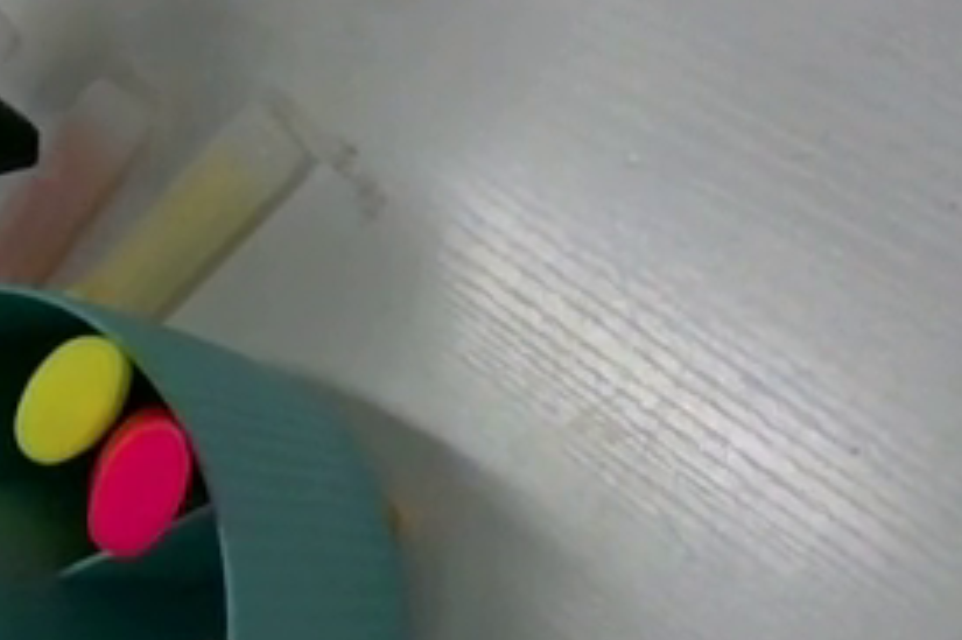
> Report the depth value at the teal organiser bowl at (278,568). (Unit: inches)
11.0 inches.
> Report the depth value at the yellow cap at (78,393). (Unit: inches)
10.2 inches.
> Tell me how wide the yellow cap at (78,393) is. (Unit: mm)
17 millimetres.
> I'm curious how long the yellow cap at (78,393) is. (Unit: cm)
2.7 centimetres.
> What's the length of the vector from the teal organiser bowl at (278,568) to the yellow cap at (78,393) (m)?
0.053 metres.
